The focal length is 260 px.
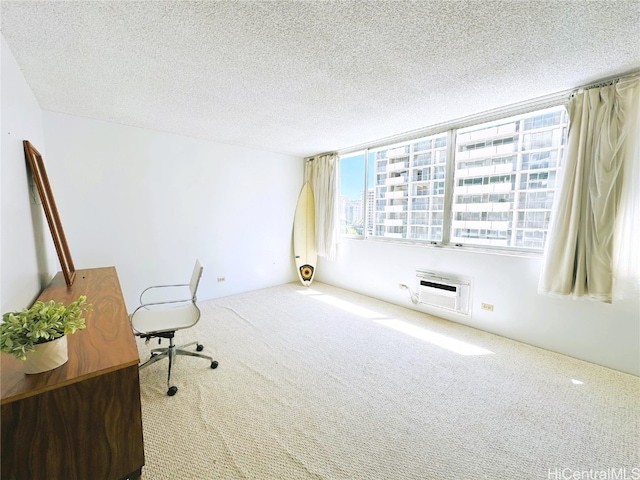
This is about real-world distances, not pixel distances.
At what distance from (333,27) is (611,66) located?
208 centimetres

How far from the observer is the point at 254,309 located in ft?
11.9

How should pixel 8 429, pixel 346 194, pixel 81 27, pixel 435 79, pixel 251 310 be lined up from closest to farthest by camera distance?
pixel 8 429 < pixel 81 27 < pixel 435 79 < pixel 251 310 < pixel 346 194

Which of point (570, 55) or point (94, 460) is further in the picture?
point (570, 55)

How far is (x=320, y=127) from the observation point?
3230 millimetres

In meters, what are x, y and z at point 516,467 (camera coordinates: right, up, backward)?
(1.05, -1.21, -1.40)

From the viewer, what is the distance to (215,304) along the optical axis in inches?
150

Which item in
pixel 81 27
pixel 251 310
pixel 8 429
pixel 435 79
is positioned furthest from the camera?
pixel 251 310

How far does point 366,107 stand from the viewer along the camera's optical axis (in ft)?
8.63

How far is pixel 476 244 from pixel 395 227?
3.68 ft

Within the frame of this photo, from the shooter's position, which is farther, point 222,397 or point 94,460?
point 222,397

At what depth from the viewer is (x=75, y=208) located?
293 centimetres

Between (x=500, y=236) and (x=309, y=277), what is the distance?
9.92ft

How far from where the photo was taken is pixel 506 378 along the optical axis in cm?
216

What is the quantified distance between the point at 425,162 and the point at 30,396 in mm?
3860

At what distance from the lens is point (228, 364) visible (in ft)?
7.66

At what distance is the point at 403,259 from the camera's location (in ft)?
12.1

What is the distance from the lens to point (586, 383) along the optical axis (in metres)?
2.09

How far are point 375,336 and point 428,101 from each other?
2.45 m

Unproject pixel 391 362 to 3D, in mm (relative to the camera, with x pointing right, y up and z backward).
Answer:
(653, -1118, -2398)

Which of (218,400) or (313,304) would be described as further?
(313,304)

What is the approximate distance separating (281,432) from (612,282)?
2761 millimetres

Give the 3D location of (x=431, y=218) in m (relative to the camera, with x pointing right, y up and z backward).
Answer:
(1.46, 0.28, -3.45)
